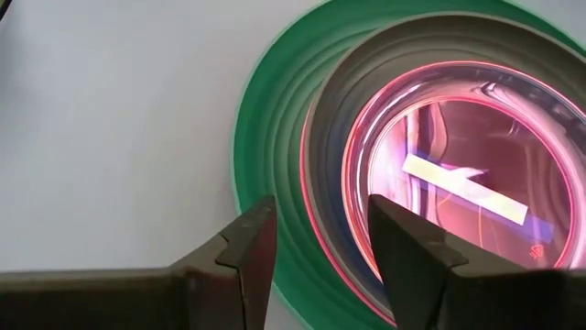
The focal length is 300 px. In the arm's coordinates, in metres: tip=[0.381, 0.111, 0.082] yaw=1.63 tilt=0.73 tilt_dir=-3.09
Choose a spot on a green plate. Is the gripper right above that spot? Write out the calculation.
Green plate: at (299, 59)
Where the gripper would land: (310, 240)
Error right in the picture ~ -0.006 m
Error up in the picture ~ 0.120 m
Picture right, in the arm's axes = (cos(yaw), sin(yaw)) = (cos(1.63), sin(1.63)) = (-0.059, 0.998)
Picture up, in the arm's axes = (-sin(yaw), cos(yaw)) = (-0.998, -0.059)
Move = error right * picture right + error up * picture up = -0.006 * (-0.059, 0.998) + 0.120 * (-0.998, -0.059) = (-0.119, -0.013) m
Goal = tip + move = (0.381, 0.111) + (-0.119, -0.013) = (0.262, 0.098) m
Length of the move = sqrt((-0.119)**2 + (-0.013)**2) = 0.120 m
Lined up (within 0.02 m)? 0.120 >= 0.02, so no
